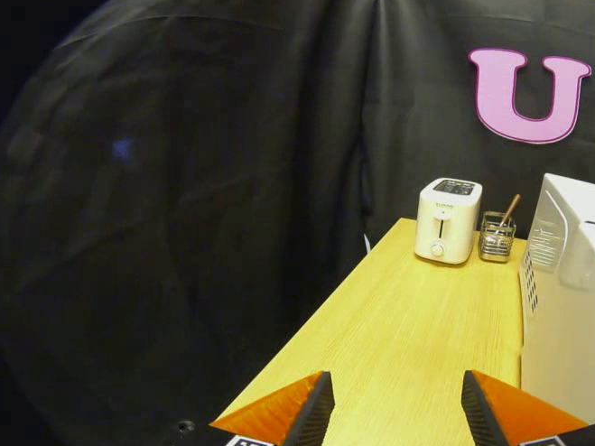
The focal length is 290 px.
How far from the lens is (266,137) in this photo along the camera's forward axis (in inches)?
23.01

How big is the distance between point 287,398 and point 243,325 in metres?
0.54

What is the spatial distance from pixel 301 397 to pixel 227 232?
18.52 inches

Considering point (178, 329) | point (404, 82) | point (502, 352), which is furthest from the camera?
point (404, 82)

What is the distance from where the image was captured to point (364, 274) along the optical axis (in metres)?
0.54

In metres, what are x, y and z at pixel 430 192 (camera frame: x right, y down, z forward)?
(0.269, -0.076, 0.545)

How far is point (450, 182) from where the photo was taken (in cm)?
62.0

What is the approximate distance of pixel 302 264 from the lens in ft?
2.65

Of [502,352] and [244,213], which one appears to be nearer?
[502,352]

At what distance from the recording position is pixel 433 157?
0.72m

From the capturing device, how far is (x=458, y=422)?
0.21 metres

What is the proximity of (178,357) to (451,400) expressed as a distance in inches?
19.05

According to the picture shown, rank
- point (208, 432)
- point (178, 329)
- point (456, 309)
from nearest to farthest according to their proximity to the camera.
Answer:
point (208, 432)
point (456, 309)
point (178, 329)

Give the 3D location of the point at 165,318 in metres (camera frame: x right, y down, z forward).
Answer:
(-0.255, 0.177, 0.461)

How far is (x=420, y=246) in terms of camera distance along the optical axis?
0.57m

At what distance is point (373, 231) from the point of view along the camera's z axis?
2.969 ft

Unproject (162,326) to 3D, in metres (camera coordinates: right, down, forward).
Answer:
(-0.264, 0.192, 0.454)

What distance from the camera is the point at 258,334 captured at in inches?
25.08

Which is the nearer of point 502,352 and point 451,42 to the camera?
point 502,352

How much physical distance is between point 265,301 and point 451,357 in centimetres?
43.6

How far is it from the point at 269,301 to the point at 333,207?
1.205 ft

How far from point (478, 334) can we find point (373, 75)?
80.3 cm

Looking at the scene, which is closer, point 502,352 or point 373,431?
point 373,431
